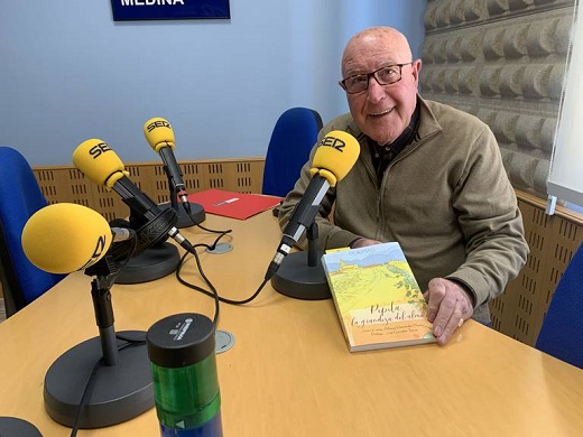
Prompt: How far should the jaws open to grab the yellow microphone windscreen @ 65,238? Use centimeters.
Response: 7.2

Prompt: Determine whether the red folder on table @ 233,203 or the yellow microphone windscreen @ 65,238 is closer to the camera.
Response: yellow microphone windscreen

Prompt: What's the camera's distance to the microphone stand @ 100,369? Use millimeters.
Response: 827

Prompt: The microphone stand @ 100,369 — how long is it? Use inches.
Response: 8.2

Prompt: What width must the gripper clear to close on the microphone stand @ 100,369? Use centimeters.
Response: 11.5

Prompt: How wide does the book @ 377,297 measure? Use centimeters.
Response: 17.1

